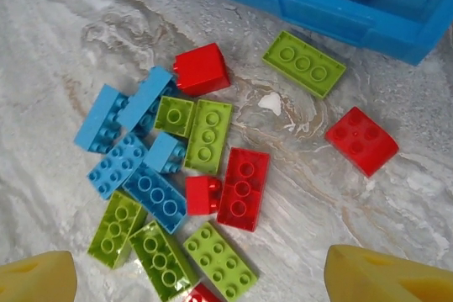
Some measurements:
Splitting the picture with one vertical line so the red lego seen at column 356, row 136 and the green brick seen at column 233, row 278 land on different sides, which side gets the green brick seen at column 233, row 278: left or right?
=> left
Which image direction, left or right, takes a centred tool toward the red lego seen at column 356, row 136?
=> right
If a waterline drawn on the image rose steadily from its bottom edge, which of the lime-green studded brick seen at column 294, row 58 or the green brick seen at column 233, row 278 would it reach last?
=> the lime-green studded brick
If the image gets a direction arrow showing which way the gripper must move to reach the lime-green studded brick seen at column 294, row 58, does it point left or right?
=> right
Which side of the photo, top or bottom, should a crop start from so that the green brick seen at column 233, row 278 disappears before the lime-green studded brick seen at column 294, row 58?
=> bottom
